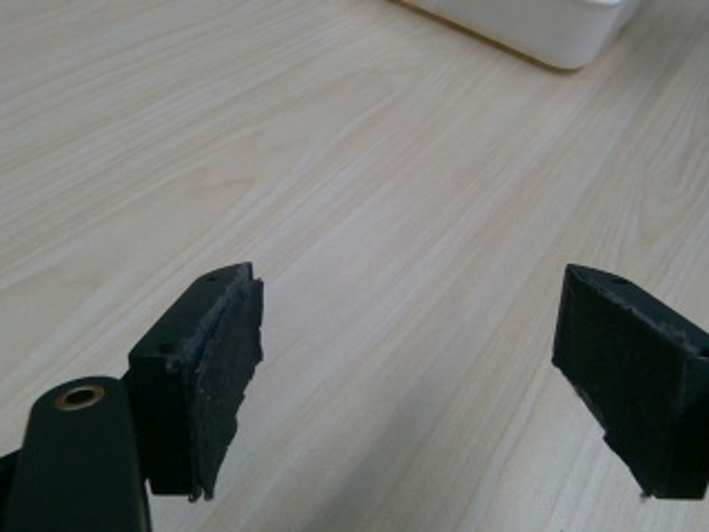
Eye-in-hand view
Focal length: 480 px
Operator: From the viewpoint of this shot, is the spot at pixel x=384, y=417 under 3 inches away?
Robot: nope
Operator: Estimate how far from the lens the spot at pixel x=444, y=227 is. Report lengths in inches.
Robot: The camera is 8.8 inches from the spot at pixel x=444, y=227.
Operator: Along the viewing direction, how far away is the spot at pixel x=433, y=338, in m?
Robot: Close to 0.187 metres.
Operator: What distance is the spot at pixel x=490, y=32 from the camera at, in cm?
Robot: Maybe 32.2 centimetres.
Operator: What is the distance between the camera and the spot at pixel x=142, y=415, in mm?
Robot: Close to 69 millimetres.
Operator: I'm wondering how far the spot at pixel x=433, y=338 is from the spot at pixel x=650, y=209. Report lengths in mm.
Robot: About 148 millimetres, straight-line.
